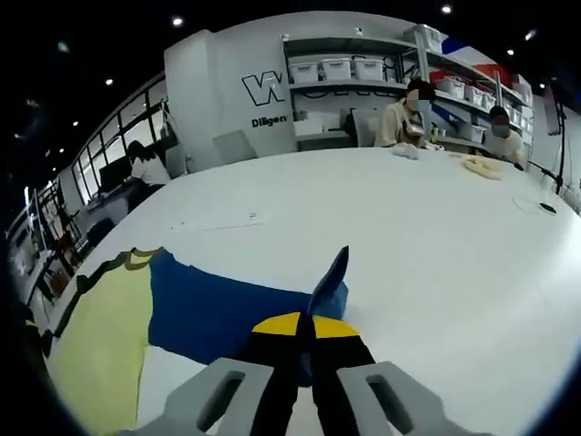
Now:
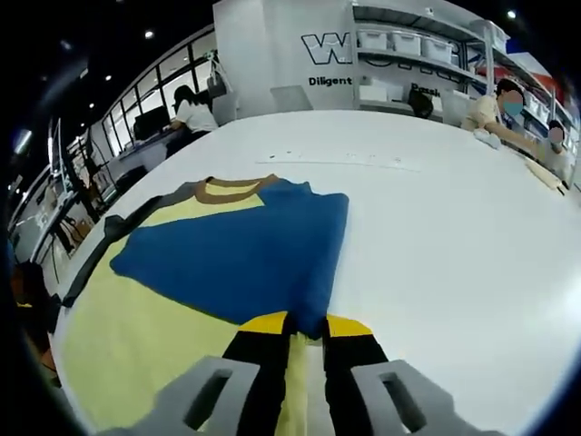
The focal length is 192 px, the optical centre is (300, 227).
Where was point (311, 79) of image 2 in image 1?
[254, 121]
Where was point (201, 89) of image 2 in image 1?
[157, 138]
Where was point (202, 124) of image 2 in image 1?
[156, 179]
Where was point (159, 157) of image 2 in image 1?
[121, 211]
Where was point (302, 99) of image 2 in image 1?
[244, 144]
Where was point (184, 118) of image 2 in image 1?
[139, 174]
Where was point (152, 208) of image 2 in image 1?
[101, 272]
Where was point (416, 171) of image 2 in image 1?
[262, 225]
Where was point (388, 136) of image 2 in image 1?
[271, 187]
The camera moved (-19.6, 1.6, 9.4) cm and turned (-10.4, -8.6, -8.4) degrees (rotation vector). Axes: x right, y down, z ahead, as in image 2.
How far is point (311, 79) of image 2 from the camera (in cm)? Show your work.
Match in image 1: (254, 121)
Lens distortion: too large to triangulate
Depth ≈ 180.9 cm
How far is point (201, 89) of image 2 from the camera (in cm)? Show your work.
Match in image 1: (157, 138)
Lens distortion: too large to triangulate
Depth ≈ 232.3 cm
